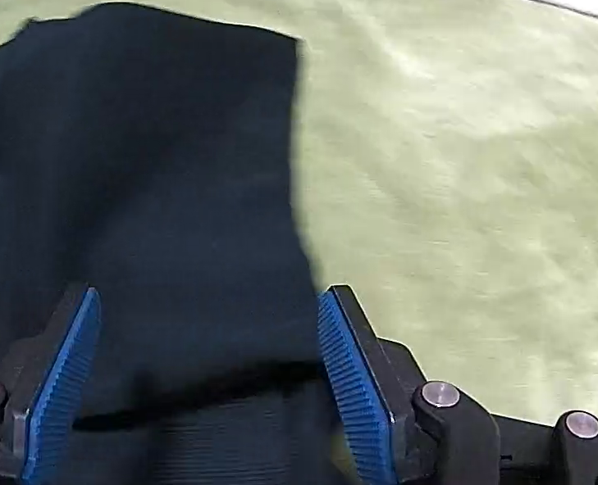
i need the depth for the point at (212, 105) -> 0.270 metres or so.
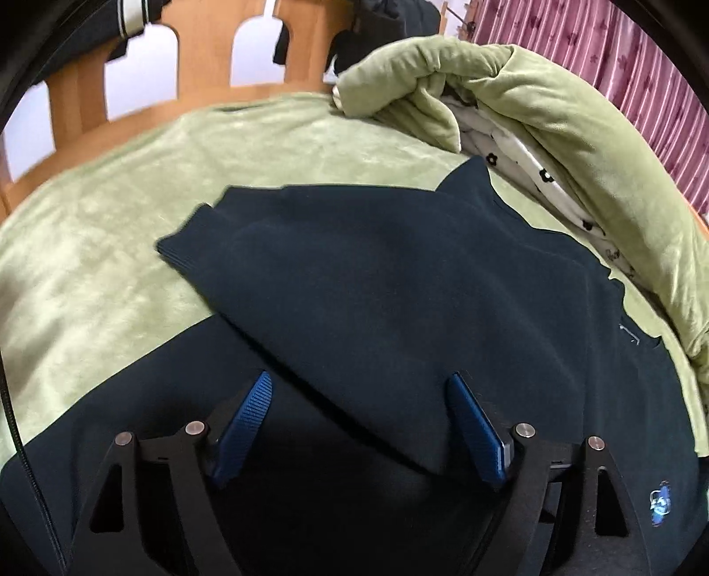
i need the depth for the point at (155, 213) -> 0.175 metres or so.
